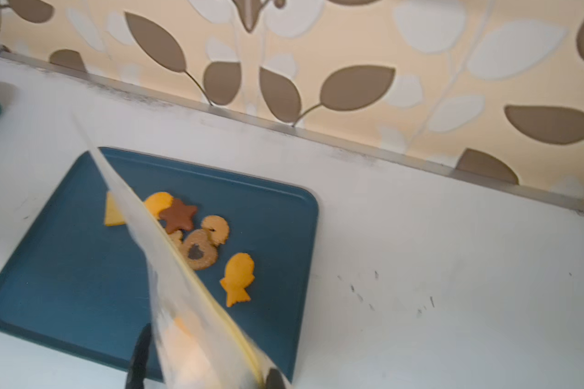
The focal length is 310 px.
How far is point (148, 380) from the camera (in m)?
0.346
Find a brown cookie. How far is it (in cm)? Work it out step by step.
Position in the image: (198, 250)
Opposite edges: (189, 233), (206, 267)
Apparent size = sqrt((206 - 189)**2 + (267 - 233)**2) = 38 px
Actual size ~ 4.9 cm
Distance from the camera = focal length * actual size / apparent size = 310 * 4.9 / 38 = 40.0 cm
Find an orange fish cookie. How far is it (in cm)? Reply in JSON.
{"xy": [238, 279], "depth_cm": 38.9}
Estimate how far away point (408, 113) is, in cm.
46.2
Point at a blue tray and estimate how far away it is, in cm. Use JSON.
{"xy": [66, 296], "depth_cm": 38.9}
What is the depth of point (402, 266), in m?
0.412
